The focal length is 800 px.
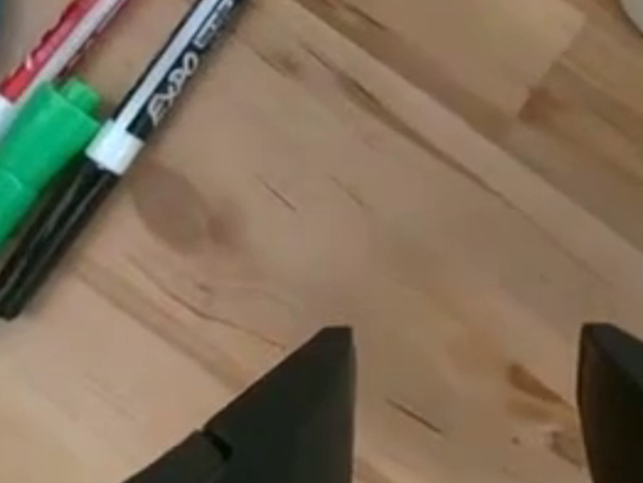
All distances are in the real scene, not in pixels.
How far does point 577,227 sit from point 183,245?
0.346 feet

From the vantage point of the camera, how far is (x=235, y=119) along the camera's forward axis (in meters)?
0.22

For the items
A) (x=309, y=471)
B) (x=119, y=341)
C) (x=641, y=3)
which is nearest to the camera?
(x=309, y=471)

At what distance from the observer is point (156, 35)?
22.3 centimetres

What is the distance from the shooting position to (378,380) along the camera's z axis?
0.21 meters

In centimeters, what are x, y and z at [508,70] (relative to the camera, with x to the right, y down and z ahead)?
(5.1, -4.7, 21.3)

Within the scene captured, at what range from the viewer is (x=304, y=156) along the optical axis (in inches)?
8.55

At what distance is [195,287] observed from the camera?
0.22m

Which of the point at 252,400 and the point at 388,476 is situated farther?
the point at 388,476

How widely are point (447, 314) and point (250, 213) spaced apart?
0.06 metres

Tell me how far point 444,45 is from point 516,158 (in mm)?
37

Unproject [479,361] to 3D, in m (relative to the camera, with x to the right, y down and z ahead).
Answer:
(0.042, 0.032, 0.210)

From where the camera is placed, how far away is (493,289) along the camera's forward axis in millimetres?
211

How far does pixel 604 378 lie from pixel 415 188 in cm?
12.5

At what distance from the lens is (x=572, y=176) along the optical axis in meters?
0.21

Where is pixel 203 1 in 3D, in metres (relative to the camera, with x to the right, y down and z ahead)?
(-0.031, -0.064, 0.214)

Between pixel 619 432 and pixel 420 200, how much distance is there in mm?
130

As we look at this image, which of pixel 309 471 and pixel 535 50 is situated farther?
pixel 535 50

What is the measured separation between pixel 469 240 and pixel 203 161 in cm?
7.4

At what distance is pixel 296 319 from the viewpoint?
0.21m

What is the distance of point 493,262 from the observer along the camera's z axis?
0.21 m

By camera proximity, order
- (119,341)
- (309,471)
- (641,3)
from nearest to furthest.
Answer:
(309,471) → (641,3) → (119,341)
